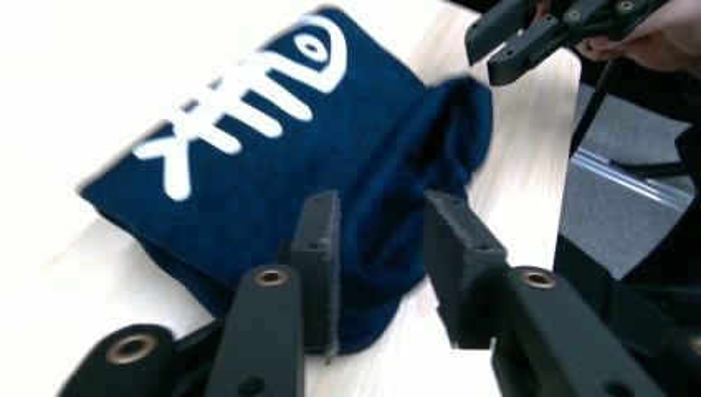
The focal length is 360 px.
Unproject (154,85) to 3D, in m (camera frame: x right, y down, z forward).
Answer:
(-0.148, -0.086, 0.270)

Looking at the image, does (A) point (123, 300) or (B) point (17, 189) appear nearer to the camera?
(A) point (123, 300)

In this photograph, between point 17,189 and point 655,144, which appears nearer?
point 17,189

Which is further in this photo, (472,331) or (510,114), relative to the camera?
(510,114)

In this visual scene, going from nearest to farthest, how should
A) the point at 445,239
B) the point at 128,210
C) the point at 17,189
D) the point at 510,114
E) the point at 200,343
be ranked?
1. the point at 200,343
2. the point at 445,239
3. the point at 128,210
4. the point at 17,189
5. the point at 510,114

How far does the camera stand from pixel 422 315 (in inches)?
8.06

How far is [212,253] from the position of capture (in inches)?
6.13

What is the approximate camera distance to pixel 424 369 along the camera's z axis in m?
0.189

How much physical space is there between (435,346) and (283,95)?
0.528 ft

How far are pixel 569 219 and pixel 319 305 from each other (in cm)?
128.1

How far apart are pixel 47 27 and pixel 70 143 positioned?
13.5cm

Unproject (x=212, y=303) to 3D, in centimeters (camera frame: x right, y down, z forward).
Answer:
(-6.8, 5.2, 17.6)

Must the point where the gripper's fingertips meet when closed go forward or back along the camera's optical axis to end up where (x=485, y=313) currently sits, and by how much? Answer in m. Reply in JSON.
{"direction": "back", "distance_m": 0.036}

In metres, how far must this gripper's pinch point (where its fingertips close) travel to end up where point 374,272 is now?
0.066

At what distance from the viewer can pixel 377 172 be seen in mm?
189

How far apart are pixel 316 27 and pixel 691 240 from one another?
45.2cm

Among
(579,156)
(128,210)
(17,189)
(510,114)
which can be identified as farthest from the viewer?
(579,156)

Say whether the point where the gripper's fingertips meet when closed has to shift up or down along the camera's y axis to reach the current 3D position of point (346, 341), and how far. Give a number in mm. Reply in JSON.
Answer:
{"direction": "down", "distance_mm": 62}

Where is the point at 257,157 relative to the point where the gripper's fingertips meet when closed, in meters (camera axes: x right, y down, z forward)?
(-0.055, -0.027, 0.062)

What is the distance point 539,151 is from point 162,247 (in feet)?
0.920

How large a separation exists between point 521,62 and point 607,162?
4.605 feet

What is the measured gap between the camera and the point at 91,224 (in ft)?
0.666

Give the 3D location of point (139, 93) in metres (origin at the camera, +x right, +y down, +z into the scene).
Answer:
(-0.156, -0.078, 0.263)

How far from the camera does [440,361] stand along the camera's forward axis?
192 mm

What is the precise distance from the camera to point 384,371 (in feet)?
0.608

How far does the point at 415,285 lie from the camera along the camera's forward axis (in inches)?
7.41

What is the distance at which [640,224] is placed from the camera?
118.1cm
